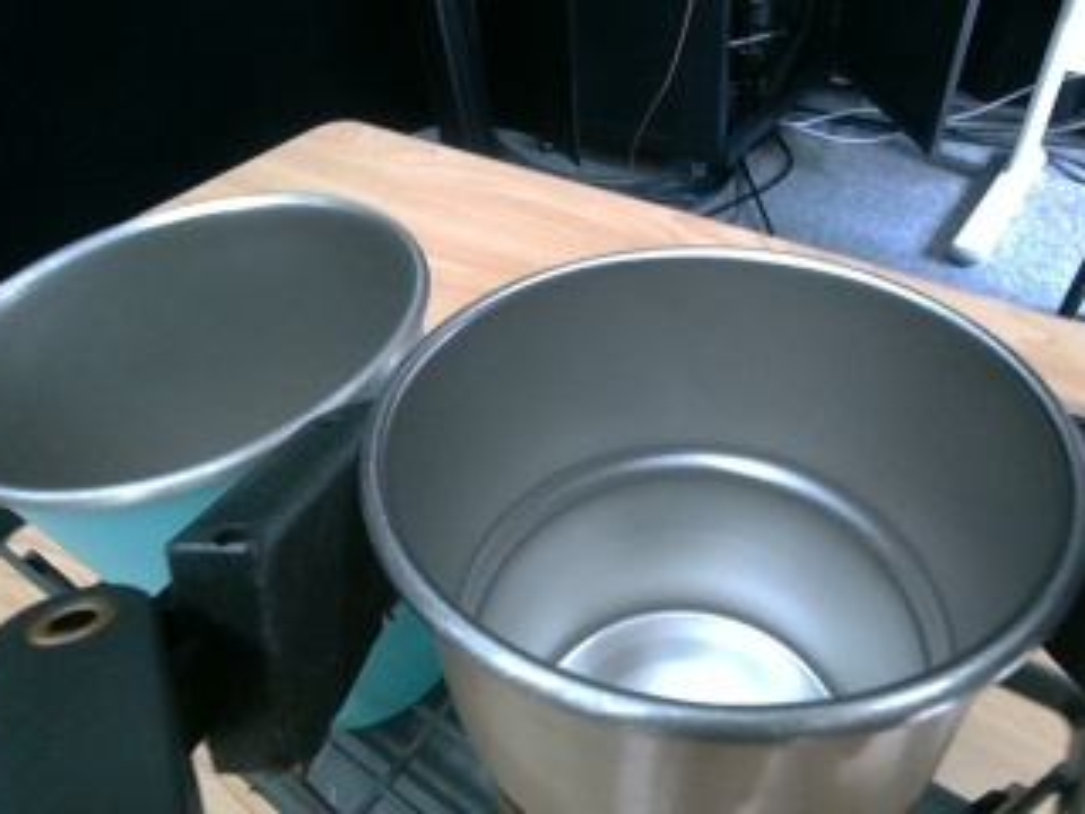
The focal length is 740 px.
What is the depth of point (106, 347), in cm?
15.4
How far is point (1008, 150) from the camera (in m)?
1.707
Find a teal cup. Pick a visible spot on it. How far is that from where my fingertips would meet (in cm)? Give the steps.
Where the fingertips would meet: pixel (677, 449), depth ≈ 11.2 cm
Teal cup: pixel (218, 320), depth ≈ 16.8 cm
Forward = object depth - fingertip depth = 16.8 - 11.2 = 5.6 cm
Right of the fingertips ≈ -10.1 cm
Down from the fingertips ≈ -2.6 cm
Straight-line distance = √(forward² + right² + down²) = √(5.6² + (-10.1)² + (-2.6)²) = 11.8 cm
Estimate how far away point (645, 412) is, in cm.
11.8
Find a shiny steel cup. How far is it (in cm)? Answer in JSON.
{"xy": [727, 483], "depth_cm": 12.3}
